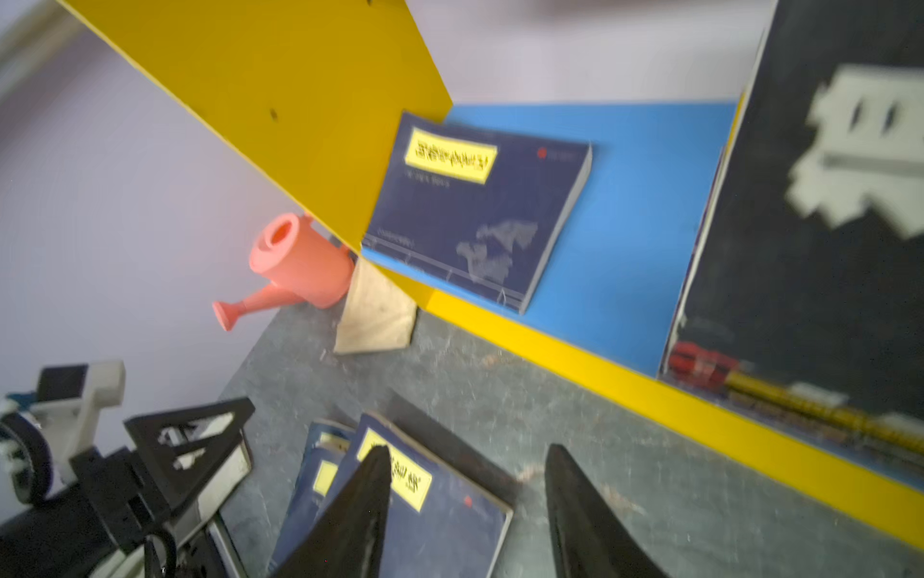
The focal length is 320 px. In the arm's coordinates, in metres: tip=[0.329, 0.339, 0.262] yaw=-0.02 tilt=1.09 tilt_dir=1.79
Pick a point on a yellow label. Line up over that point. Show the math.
Yellow label: pixel (463, 159)
Spot straight below the gripper: (582, 486)
Error right in the picture ≈ -0.035 m
Error up in the picture ≈ 0.233 m
Picture right, in the arm's axes = (cos(yaw), sin(yaw)) = (cos(-0.02), sin(-0.02)) = (1.000, -0.020)
Picture up, in the arm's axes = (-sin(yaw), cos(yaw)) = (0.020, 1.000)
Move = error right * picture right + error up * picture up = -0.035 * (1.000, -0.020) + 0.233 * (0.020, 1.000) = (-0.030, 0.234) m
Target = tip + move = (0.329, 0.339) + (-0.030, 0.234) = (0.299, 0.573) m
Length of the move = sqrt((-0.030)^2 + 0.234^2) = 0.236 m
Already lined up (within 0.02 m)? 0.236 >= 0.02, so no
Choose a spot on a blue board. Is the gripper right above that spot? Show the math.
Blue board: pixel (608, 294)
Spot straight below the gripper: (582, 486)
Error right in the picture ≈ 0.054 m
Error up in the picture ≈ 0.098 m
Picture right, in the arm's axes = (cos(yaw), sin(yaw)) = (cos(-0.02), sin(-0.02)) = (1.000, -0.020)
Picture up, in the arm's axes = (-sin(yaw), cos(yaw)) = (0.020, 1.000)
Move = error right * picture right + error up * picture up = 0.054 * (1.000, -0.020) + 0.098 * (0.020, 1.000) = (0.056, 0.097) m
Target = tip + move = (0.329, 0.339) + (0.056, 0.097) = (0.385, 0.436) m
Length of the move = sqrt(0.056^2 + 0.097^2) = 0.112 m
Lined up (within 0.02 m)? 0.112 >= 0.02, so no
